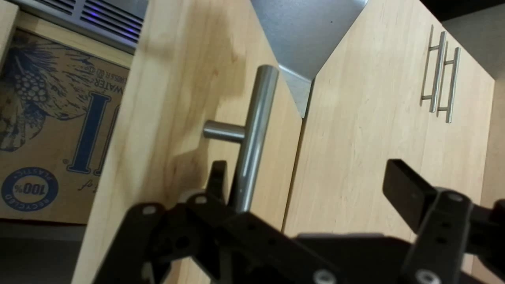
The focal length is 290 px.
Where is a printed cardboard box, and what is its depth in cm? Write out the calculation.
Location: (59, 130)
Endpoints: (24, 219), (71, 47)
Size in the image = sqrt((71 - 24)^2 + (219 - 47)^2) = 178 px
Real size: about 17.9 cm
Depth = focal length * real size / size in the image = 290 * 17.9 / 178 = 29.2 cm
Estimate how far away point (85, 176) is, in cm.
31.0
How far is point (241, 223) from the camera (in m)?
0.094
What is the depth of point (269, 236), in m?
0.088
